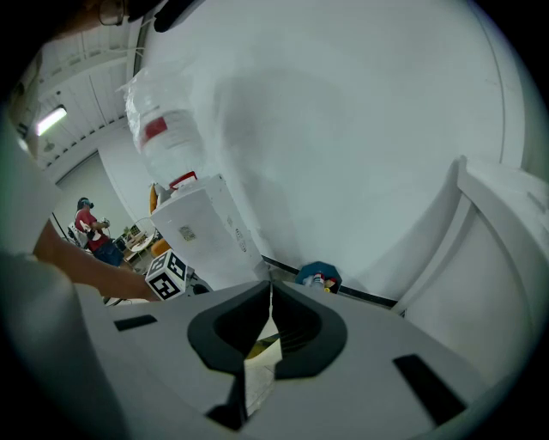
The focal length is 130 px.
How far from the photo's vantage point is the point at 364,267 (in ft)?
1.652

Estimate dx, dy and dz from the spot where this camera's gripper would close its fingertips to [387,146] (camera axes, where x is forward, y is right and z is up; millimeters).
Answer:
(136, 294, 239)

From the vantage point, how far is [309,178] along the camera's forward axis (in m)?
0.442

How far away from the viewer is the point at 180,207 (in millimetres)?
401

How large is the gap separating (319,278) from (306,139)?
0.627 meters

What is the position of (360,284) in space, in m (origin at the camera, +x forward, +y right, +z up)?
(0.579, 0.461, -0.349)

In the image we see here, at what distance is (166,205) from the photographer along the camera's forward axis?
1.271 feet

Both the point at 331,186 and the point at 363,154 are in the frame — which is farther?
the point at 331,186

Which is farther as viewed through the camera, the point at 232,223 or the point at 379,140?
the point at 232,223

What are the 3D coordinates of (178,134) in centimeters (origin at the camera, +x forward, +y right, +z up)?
(34.8, -34.1, 30.0)

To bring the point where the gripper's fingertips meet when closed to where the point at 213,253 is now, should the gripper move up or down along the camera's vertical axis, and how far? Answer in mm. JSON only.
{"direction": "down", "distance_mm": 94}

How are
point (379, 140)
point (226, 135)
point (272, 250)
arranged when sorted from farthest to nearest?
point (272, 250)
point (226, 135)
point (379, 140)

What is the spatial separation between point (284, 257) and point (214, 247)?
51.9 centimetres

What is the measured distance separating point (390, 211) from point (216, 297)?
0.476 metres

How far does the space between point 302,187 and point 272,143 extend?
0.203 m

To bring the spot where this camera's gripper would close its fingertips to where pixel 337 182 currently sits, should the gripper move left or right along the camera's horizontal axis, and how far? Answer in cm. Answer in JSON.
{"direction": "right", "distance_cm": 21.0}

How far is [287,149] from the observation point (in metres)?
0.421

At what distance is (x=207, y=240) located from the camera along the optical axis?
48.4 centimetres

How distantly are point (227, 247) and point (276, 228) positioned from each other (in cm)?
30.9

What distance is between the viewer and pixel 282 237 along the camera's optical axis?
2.486 ft

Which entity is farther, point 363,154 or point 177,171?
point 177,171

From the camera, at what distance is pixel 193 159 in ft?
1.388

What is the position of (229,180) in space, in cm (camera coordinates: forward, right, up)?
(74.7, -27.8, 23.3)

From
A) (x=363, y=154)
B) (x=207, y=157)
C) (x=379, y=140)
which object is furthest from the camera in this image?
(x=207, y=157)

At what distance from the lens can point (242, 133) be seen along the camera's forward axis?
0.489 metres

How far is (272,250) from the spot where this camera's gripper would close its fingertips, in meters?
0.848

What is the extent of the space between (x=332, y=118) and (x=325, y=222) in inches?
14.50
